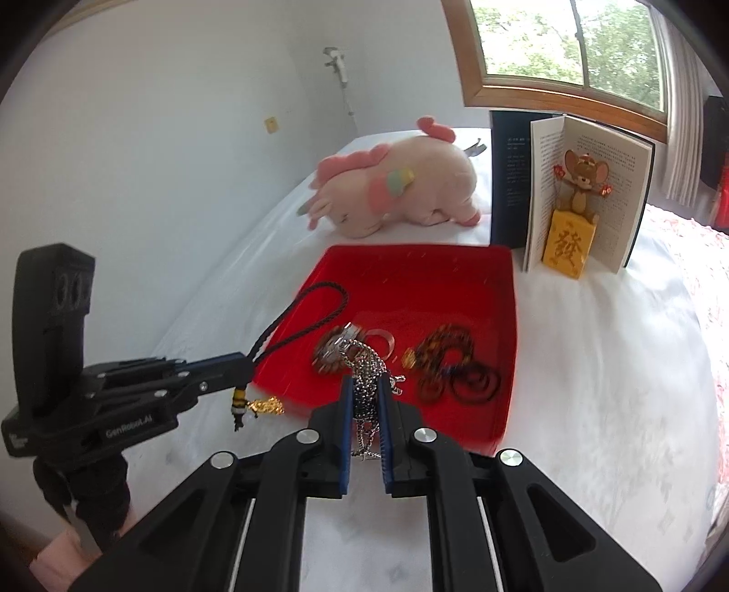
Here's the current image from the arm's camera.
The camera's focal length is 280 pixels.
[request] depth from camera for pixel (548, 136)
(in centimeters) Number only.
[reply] 23.0
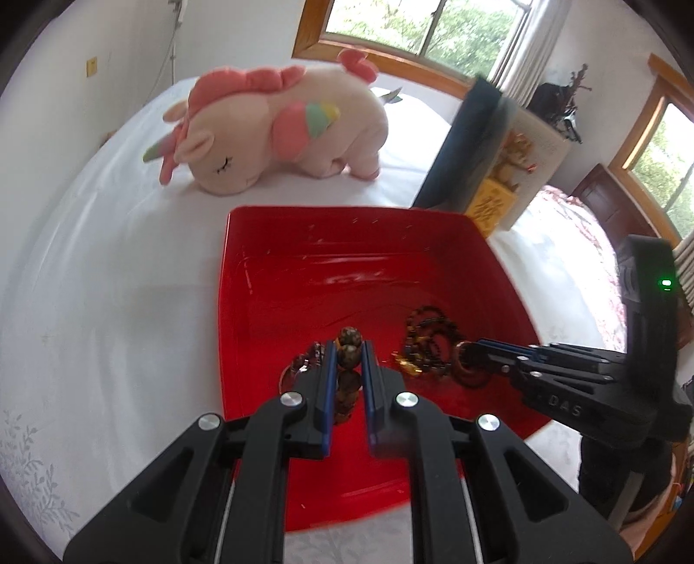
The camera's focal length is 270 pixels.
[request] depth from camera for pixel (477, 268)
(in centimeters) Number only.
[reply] 26.6
